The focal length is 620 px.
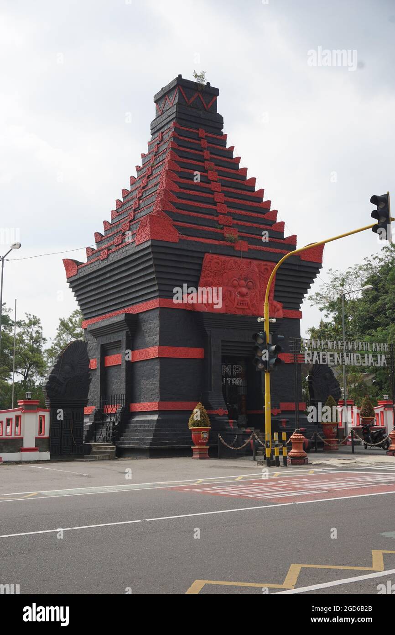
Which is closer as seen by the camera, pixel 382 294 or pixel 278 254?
pixel 278 254

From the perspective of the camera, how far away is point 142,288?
29.4 m

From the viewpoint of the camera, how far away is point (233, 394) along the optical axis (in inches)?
1233

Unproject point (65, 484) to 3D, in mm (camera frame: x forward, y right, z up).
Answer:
(16453, -3483, -4413)

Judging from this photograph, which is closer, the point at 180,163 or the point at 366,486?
the point at 366,486

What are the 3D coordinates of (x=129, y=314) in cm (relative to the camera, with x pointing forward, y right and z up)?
(2981, -325, 14)

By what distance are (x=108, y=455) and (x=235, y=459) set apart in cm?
554

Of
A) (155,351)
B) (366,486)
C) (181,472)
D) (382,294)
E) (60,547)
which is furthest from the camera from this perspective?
(382,294)

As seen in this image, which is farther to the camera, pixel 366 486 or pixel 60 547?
pixel 366 486

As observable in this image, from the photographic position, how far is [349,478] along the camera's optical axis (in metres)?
17.0

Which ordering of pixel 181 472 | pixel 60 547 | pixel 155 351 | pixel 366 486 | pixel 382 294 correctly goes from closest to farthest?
pixel 60 547 → pixel 366 486 → pixel 181 472 → pixel 155 351 → pixel 382 294

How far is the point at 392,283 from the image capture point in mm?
56188

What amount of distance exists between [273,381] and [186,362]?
496 cm

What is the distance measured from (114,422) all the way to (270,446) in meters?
10.4

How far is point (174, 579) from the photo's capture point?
6.30m

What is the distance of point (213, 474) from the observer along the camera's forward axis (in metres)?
18.9

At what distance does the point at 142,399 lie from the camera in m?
28.7

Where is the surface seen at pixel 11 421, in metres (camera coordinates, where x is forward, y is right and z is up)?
(24.55, -7.34, -4.12)

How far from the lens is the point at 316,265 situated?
109 ft

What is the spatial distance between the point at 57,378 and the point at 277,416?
10991 millimetres

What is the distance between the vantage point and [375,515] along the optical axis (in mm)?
10391

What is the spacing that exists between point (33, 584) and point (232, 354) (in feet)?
80.0

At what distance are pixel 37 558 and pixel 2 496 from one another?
23.4ft
